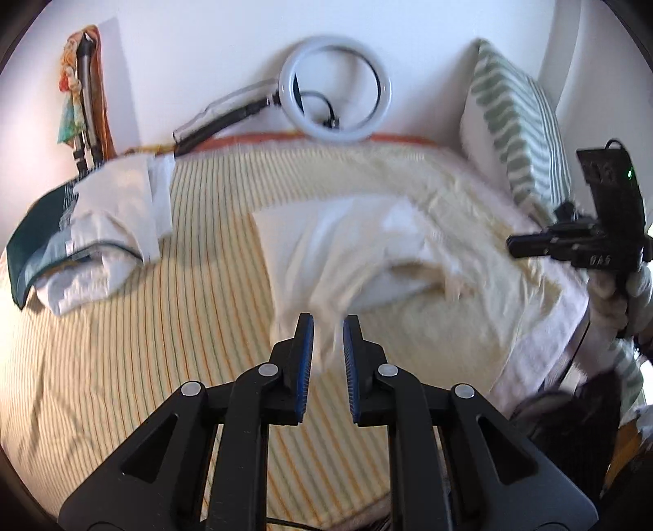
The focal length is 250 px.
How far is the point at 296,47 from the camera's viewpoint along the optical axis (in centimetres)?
37.1

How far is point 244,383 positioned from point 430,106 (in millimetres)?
781

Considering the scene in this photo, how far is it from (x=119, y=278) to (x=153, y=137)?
1.213ft

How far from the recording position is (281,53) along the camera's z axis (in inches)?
14.67

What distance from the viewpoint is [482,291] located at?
0.881ft

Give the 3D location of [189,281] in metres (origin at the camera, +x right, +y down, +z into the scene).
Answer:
(-0.137, 0.021, 0.220)

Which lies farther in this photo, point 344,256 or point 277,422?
point 344,256

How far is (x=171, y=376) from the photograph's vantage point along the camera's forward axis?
0.16m

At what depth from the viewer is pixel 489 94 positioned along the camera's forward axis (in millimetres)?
486

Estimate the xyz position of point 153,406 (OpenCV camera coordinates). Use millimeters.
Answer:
(-138, 115, 136)

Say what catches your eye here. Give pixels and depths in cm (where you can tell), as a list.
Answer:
- striped bed cover [163,326]: 18.4 cm
- white garment [338,253]: 26.6 cm
- green-striped pillow [518,135]: 46.3 cm
- ring light [336,88]

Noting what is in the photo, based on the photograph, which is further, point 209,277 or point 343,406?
point 209,277

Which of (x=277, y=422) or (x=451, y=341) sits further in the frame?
(x=451, y=341)

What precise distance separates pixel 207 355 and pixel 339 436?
0.399 feet

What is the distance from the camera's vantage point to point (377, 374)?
0.08 m

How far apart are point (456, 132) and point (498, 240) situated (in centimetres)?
54.7

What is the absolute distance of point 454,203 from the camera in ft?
1.29

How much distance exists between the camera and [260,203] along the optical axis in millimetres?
313
